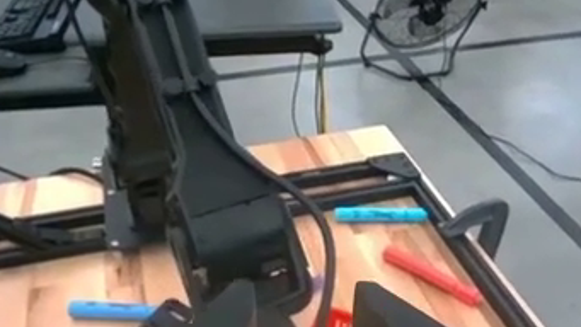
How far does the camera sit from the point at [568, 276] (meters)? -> 1.841 m or so.
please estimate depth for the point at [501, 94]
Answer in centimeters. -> Around 284.1 cm.
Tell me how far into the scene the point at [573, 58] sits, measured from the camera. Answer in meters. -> Roughly 3.176 m.
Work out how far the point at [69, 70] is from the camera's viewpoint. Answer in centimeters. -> It's roughly 96.1 cm from the lens.
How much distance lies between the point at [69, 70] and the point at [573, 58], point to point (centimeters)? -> My estimate is 296.8 cm.
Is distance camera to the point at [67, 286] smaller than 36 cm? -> No
